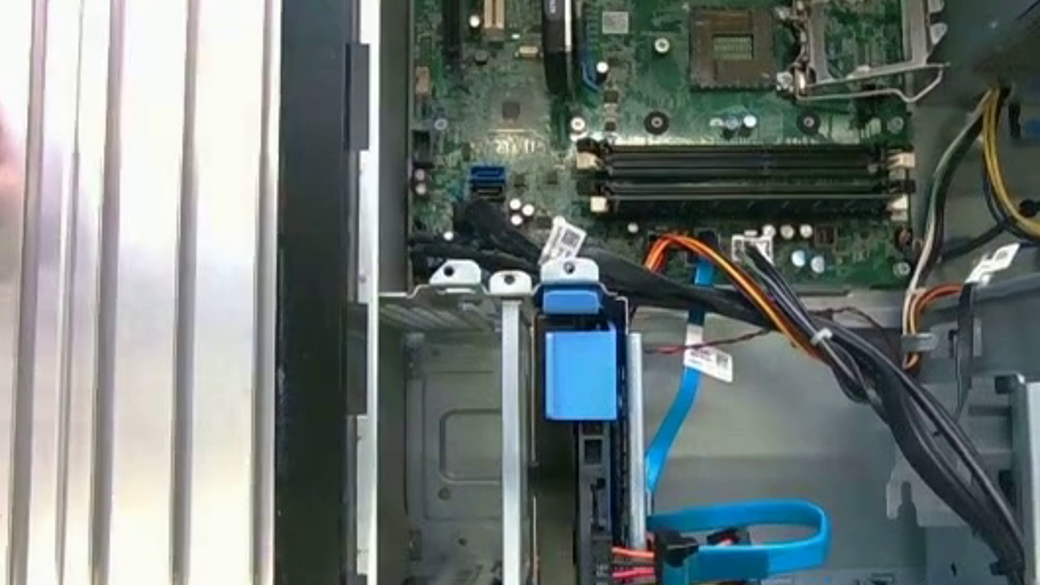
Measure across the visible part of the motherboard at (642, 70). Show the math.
Physical size ≈ 24.8 cm
Endpoints: (415, 70), (938, 70)
Apparent size = 938 − 415 = 523 px
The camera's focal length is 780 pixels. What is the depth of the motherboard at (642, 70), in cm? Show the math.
Depth = focal length × physical size / apparent size = 780 × 24.8 / 523 = 37.0 cm
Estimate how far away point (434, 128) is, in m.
0.38
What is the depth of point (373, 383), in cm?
22.1
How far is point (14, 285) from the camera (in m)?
0.39
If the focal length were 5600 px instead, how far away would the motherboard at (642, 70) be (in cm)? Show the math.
Depth = focal length × physical size / apparent size = 5600 × 24.8 / 523 = 265.5 cm
